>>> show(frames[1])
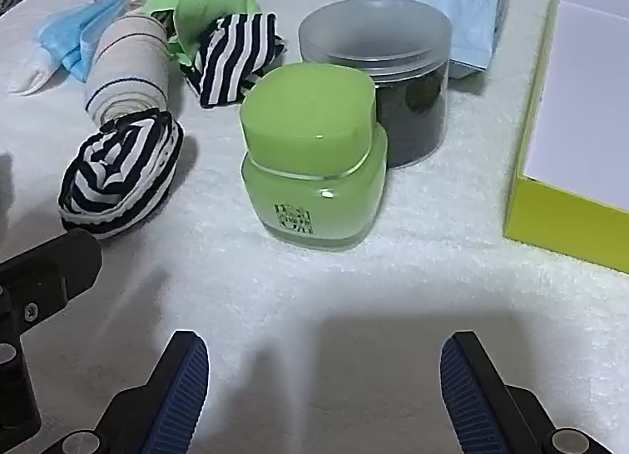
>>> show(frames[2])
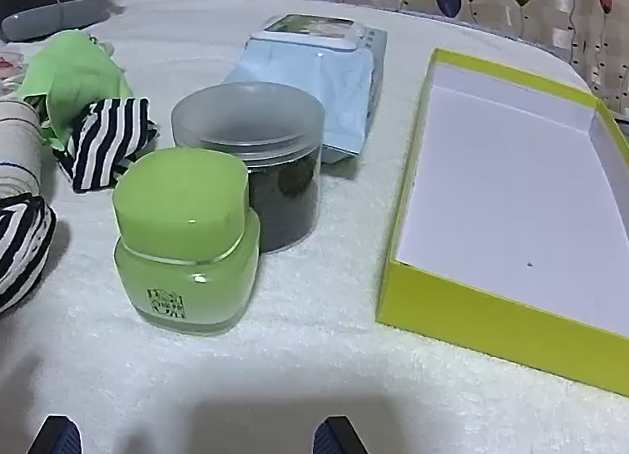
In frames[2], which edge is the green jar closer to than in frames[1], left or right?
left

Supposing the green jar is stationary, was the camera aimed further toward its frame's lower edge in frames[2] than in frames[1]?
no

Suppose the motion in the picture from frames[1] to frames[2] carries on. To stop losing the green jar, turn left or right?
left

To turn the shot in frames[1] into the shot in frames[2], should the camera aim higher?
yes

